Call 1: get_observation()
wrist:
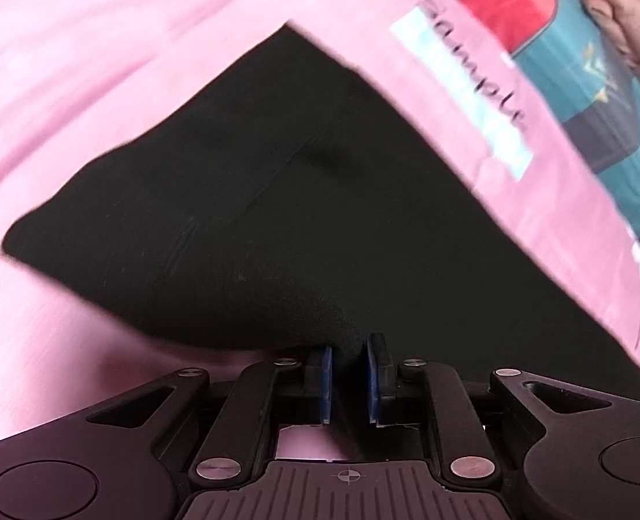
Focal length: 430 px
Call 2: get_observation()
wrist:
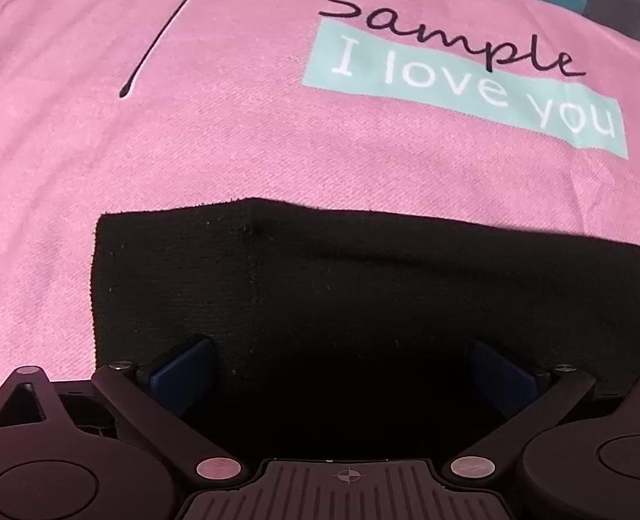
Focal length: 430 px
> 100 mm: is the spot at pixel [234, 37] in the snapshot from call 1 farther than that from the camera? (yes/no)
Yes.
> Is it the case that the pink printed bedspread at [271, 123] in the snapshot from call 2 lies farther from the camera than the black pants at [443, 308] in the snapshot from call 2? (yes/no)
Yes.
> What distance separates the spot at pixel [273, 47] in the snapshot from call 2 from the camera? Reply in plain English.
The camera sees the spot at pixel [273, 47] in the snapshot from call 2 at a depth of 208 mm.
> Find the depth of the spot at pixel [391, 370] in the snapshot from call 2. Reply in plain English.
The spot at pixel [391, 370] in the snapshot from call 2 has a depth from the camera of 140 mm.
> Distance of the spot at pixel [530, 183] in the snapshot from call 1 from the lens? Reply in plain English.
Along the camera's viewing axis, the spot at pixel [530, 183] in the snapshot from call 1 is 384 mm out.
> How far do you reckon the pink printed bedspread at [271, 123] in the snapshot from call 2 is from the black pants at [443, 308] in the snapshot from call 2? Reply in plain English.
The Euclidean distance from the pink printed bedspread at [271, 123] in the snapshot from call 2 to the black pants at [443, 308] in the snapshot from call 2 measures 114 mm.
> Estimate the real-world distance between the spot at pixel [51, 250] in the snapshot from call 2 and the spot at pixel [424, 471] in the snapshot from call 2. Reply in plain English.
The straight-line distance between the spot at pixel [51, 250] in the snapshot from call 2 and the spot at pixel [424, 471] in the snapshot from call 2 is 172 mm.
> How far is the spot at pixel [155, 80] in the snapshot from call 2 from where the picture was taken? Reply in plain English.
Relative to the camera, the spot at pixel [155, 80] in the snapshot from call 2 sits at a depth of 199 mm.
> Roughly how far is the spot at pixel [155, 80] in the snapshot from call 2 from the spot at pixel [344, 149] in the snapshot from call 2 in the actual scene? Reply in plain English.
The actual distance between the spot at pixel [155, 80] in the snapshot from call 2 and the spot at pixel [344, 149] in the snapshot from call 2 is close to 106 mm.
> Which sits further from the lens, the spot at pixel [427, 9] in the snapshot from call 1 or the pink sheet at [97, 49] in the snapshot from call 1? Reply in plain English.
Between the pink sheet at [97, 49] in the snapshot from call 1 and the spot at pixel [427, 9] in the snapshot from call 1, the greater distance from the camera belongs to the spot at pixel [427, 9] in the snapshot from call 1.
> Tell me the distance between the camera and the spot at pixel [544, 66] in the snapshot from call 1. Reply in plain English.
The spot at pixel [544, 66] in the snapshot from call 1 lies at roughly 746 mm from the camera.
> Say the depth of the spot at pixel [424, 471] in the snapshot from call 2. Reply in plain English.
From the lens, the spot at pixel [424, 471] in the snapshot from call 2 is about 63 mm away.
